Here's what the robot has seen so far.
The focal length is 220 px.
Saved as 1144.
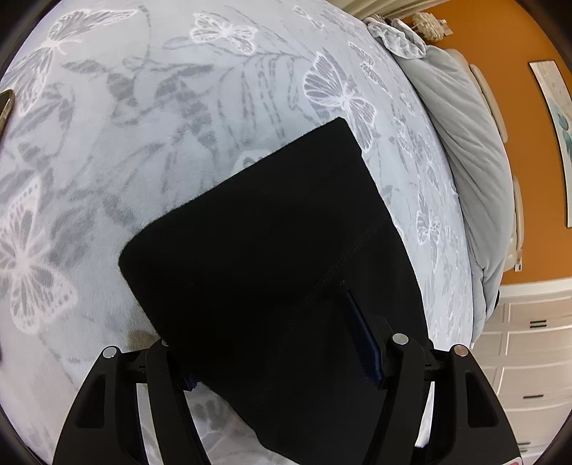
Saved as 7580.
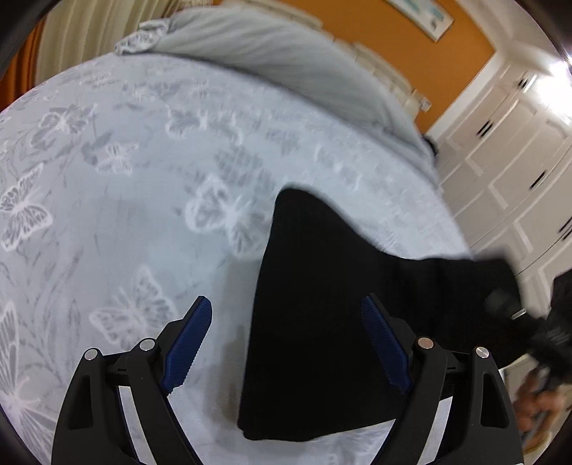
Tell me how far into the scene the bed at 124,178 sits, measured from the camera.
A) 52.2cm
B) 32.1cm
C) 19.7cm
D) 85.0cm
C
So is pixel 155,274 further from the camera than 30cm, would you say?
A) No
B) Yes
A
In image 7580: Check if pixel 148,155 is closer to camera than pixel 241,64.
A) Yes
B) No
A
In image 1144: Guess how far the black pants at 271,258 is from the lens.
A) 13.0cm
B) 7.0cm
A
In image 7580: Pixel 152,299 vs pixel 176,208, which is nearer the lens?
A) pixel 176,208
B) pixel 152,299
B
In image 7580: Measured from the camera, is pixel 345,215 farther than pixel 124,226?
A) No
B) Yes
B
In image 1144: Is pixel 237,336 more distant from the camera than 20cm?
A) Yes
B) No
B
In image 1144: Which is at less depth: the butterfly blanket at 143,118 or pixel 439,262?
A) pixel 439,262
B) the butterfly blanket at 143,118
B
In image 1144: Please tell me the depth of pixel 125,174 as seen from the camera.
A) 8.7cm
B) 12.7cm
A
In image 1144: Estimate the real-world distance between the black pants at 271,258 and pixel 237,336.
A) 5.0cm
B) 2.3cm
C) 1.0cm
A
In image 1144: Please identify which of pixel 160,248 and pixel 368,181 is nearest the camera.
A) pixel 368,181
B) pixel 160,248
B
